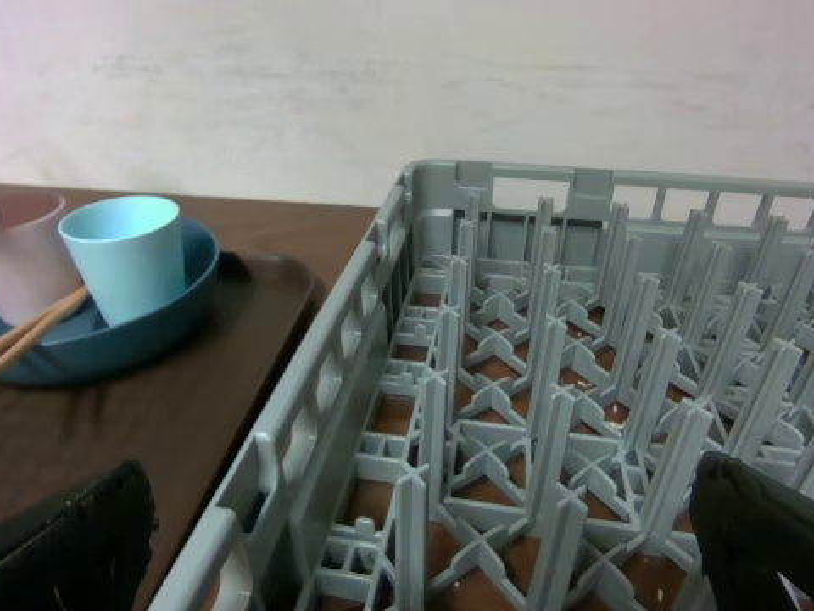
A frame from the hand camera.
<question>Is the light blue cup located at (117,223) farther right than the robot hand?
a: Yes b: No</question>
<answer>b</answer>
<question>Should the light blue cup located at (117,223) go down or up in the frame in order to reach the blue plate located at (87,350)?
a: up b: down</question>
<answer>b</answer>
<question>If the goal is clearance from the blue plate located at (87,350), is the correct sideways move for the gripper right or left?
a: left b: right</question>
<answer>b</answer>
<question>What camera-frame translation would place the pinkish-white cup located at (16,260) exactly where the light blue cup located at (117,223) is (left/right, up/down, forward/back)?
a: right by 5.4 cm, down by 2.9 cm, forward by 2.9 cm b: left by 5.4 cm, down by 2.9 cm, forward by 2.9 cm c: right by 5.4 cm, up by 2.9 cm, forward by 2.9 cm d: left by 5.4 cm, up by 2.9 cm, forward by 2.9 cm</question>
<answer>c</answer>
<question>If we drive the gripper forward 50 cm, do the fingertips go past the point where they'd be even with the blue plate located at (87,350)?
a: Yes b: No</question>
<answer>a</answer>
